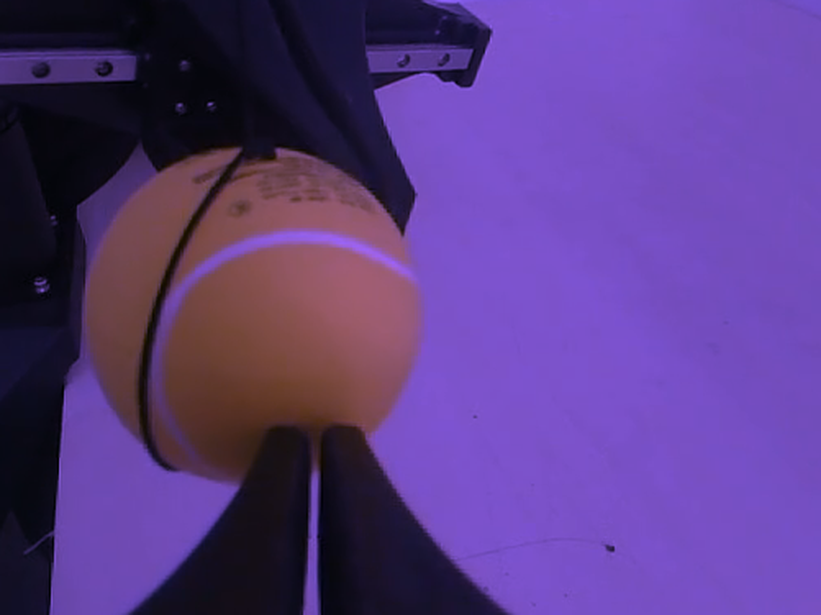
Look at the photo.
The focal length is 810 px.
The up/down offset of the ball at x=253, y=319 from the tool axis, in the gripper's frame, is 2.4 centimetres up.
